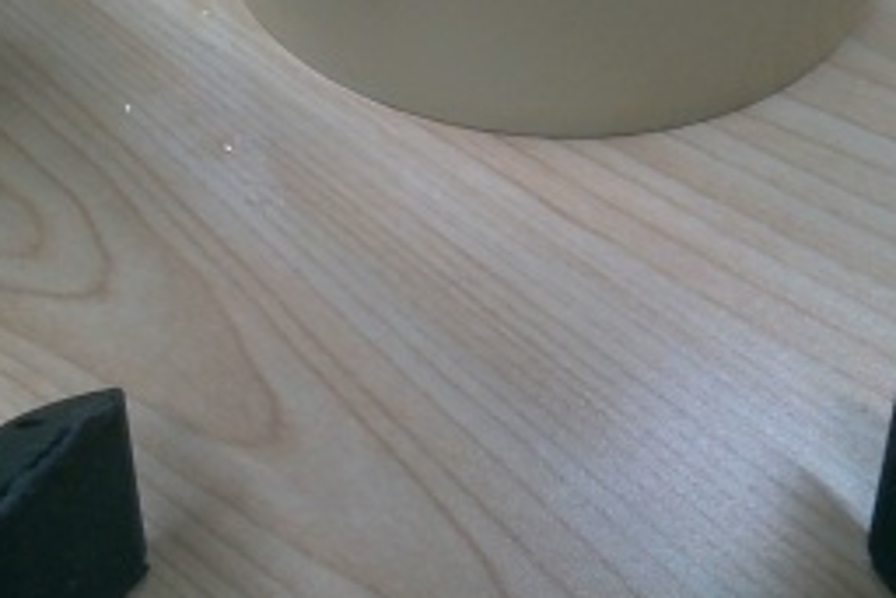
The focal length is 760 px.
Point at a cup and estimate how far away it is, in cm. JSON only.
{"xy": [509, 33], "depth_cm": 11.0}
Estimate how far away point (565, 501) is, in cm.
9.9
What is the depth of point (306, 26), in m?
0.127
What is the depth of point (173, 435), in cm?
10.3
